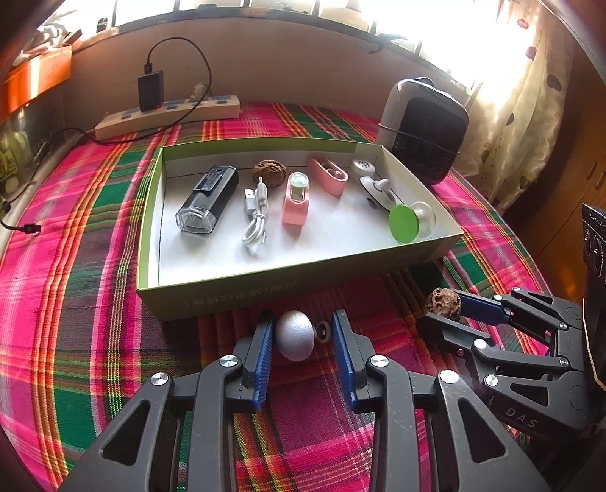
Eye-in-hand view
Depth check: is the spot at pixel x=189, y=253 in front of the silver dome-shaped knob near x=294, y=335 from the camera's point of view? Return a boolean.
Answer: false
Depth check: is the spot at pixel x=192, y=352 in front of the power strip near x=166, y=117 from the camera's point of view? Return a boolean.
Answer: true
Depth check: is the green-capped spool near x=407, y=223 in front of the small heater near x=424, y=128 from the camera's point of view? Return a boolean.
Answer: true
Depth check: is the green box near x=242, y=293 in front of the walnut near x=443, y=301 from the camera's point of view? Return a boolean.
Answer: true
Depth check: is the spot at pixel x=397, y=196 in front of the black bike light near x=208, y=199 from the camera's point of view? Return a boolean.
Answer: false
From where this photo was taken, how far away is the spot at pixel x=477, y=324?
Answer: roughly 15.6 cm
